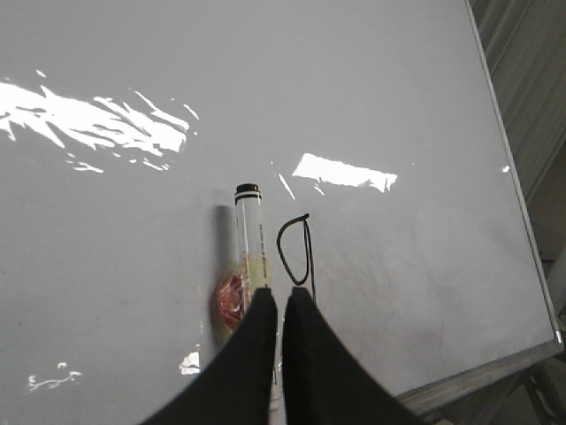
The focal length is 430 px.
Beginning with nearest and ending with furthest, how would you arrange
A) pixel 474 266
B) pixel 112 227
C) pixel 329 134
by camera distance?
1. pixel 112 227
2. pixel 329 134
3. pixel 474 266

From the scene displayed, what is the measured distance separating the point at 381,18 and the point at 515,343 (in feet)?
1.344

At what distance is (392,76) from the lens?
471 millimetres

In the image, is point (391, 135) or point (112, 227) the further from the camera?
point (391, 135)

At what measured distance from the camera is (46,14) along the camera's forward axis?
8.71 inches

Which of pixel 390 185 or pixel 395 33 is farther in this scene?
pixel 395 33

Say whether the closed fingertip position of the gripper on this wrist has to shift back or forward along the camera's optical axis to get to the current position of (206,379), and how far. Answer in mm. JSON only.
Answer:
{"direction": "back", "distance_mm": 45}

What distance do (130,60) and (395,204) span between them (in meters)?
0.265

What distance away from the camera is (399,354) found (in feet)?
1.158

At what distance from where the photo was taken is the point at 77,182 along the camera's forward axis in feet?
0.692

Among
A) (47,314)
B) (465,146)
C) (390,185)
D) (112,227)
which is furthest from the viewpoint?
(465,146)

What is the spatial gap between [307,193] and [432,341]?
0.618ft

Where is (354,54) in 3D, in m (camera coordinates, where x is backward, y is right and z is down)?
(-0.425, 0.069, -0.136)

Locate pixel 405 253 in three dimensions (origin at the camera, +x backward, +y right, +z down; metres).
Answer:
(-0.401, 0.112, 0.054)

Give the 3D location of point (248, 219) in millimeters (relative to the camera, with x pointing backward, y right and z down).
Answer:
(-246, -20, 14)

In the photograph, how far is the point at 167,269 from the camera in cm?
23.1

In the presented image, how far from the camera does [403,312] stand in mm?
374

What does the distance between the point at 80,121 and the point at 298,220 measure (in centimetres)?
15.4

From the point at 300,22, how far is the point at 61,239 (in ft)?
0.877

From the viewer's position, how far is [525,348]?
54.2 cm

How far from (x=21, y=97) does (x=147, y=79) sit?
69 mm

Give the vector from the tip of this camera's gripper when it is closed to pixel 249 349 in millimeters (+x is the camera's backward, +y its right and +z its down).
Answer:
(35, -6, -4)

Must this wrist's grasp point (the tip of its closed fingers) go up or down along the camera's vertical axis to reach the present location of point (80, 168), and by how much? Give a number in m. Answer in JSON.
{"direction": "up", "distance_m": 0.046}

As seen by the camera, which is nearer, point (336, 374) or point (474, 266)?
point (336, 374)

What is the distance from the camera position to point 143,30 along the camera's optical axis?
10.23 inches

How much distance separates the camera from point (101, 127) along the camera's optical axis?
22.6 cm

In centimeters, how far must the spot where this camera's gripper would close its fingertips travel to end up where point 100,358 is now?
12.4
